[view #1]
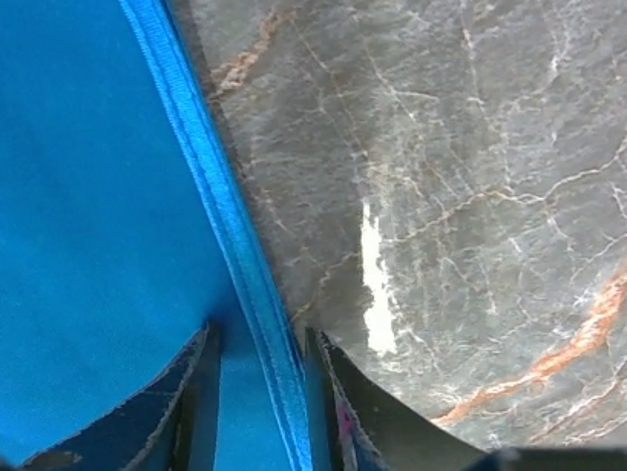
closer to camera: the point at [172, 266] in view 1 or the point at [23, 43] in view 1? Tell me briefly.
That would be the point at [23, 43] in view 1.
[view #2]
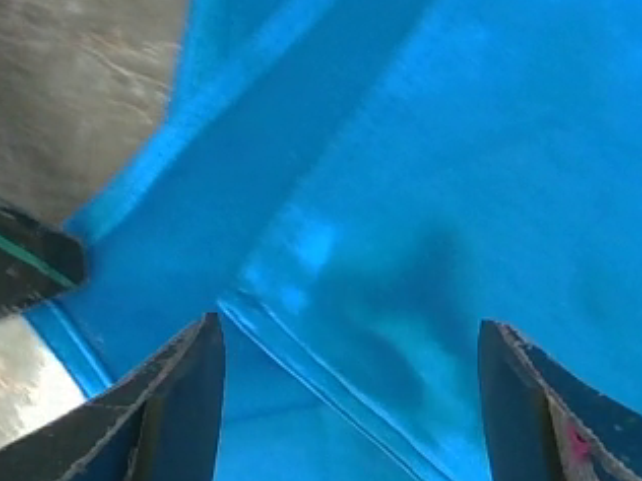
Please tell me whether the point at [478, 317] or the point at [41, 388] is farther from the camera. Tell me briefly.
The point at [41, 388], it's more distant.
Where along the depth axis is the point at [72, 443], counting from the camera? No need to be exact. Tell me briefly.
I'd estimate 9 cm.
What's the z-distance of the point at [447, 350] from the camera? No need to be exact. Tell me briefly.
It's 18 cm away.
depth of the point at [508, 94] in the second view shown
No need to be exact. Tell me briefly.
Depth: 19 cm.
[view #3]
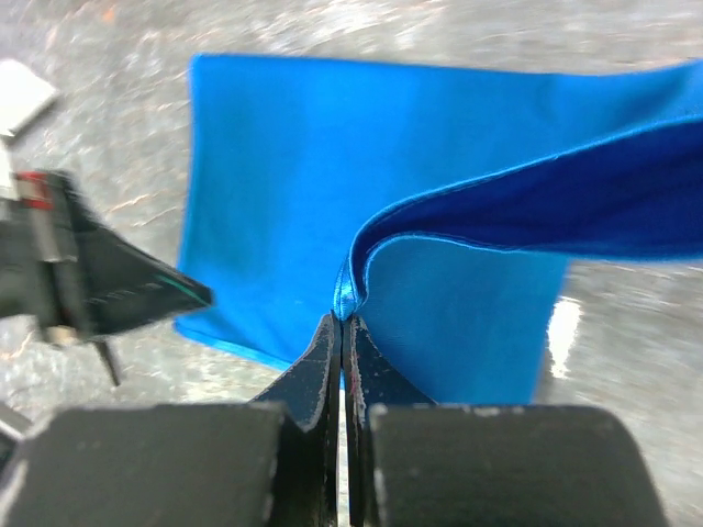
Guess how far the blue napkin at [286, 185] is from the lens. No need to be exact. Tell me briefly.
About 34 cm from the camera.
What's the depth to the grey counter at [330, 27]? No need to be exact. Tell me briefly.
Close to 31 cm.
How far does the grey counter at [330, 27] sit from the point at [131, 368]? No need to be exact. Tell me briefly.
Estimated: 35 cm.
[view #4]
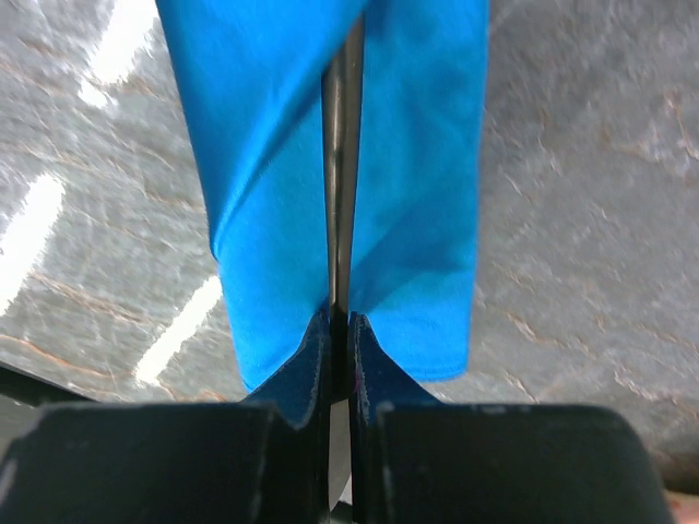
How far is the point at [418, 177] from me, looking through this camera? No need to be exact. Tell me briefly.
The point at [418, 177] sits about 14 cm away.
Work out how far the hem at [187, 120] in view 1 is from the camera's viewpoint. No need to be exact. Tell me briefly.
Roughly 13 cm from the viewpoint.
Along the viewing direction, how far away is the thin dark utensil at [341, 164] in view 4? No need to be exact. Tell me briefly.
Estimated at 11 cm.
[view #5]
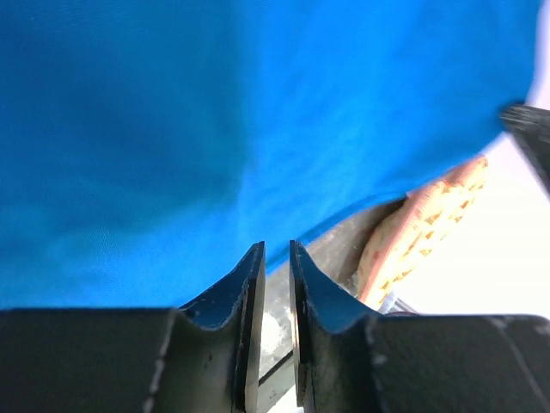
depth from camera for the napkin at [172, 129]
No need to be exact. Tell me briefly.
It's about 12 cm away.
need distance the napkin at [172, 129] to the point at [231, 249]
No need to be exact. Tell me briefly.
roughly 9 cm
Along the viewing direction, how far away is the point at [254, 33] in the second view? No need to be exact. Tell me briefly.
Maybe 20 cm.
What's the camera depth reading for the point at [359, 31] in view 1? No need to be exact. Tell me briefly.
About 13 cm.
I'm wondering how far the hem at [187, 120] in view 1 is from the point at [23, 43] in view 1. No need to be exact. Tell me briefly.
My estimate is 4 cm.
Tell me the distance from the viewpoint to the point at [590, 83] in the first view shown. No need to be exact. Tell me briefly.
Approximately 13 cm.
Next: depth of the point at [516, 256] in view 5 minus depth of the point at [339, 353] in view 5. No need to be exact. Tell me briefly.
That's about 54 cm.
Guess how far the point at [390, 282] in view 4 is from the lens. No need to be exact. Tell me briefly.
It's 16 cm away.
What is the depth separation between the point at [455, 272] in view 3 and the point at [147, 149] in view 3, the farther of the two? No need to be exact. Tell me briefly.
10 cm, approximately.
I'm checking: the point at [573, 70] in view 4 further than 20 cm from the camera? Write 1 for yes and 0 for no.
0
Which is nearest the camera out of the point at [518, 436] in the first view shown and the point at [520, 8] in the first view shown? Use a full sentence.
The point at [520, 8] in the first view shown is closest.
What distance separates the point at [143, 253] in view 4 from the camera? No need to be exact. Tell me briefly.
I'd say 16 cm.
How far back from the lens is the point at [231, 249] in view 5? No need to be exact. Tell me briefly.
Depth: 19 cm.
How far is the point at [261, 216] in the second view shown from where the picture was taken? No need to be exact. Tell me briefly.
20 cm from the camera.
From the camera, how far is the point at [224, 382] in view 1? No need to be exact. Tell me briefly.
15 cm, roughly.
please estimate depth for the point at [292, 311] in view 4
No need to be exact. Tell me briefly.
I'd estimate 16 cm.
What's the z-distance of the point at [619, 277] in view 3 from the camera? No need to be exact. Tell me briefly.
Estimated at 26 cm.
